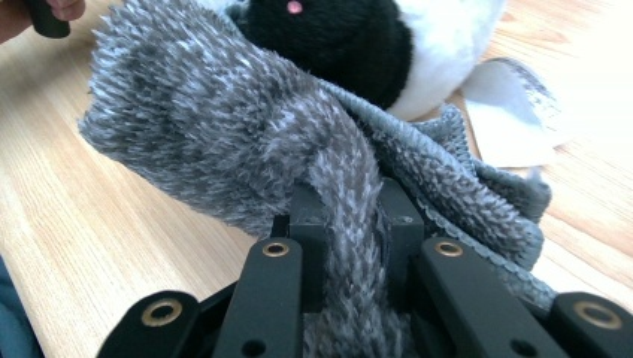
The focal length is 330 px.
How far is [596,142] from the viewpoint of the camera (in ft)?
0.574

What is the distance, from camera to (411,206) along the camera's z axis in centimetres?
8.2

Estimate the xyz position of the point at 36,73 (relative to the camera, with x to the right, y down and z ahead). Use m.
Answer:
(-0.246, -0.093, 0.284)

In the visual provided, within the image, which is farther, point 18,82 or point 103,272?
point 18,82

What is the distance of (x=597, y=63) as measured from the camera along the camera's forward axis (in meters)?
0.195

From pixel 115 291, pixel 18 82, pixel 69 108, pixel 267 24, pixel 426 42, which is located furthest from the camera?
pixel 18 82

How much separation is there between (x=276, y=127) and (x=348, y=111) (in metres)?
0.022

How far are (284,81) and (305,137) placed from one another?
0.69 inches

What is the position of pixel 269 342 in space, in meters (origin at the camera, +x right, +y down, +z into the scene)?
(-0.007, 0.024, 0.048)

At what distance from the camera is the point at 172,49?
9.2 centimetres

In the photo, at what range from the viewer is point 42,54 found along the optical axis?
295mm

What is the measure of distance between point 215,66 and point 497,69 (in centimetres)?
18.8

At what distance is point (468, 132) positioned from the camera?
190 mm

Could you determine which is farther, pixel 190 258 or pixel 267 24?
pixel 190 258

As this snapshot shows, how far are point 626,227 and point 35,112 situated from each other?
400 millimetres

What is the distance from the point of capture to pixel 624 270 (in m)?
0.148

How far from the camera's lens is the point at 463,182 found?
0.296 feet

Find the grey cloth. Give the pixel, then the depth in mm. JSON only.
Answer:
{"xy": [224, 127], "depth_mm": 93}
